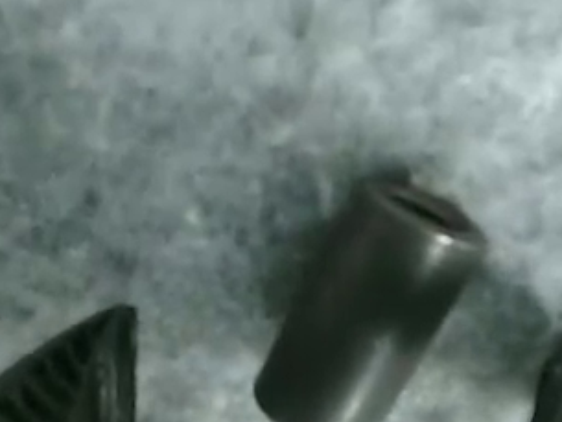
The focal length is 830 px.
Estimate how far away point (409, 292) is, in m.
0.103
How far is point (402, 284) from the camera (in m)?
0.103
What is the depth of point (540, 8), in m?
0.107
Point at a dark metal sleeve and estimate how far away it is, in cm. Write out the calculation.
Location: (391, 269)
Edges: (306, 280), (422, 351)
Apparent size = √((422 - 306)² + (351 - 280)²) = 136 px
Physical size ≈ 1.7 cm
Distance from the camera = focal length · physical size / apparent size = 830 · 1.7 / 136 = 10.4 cm
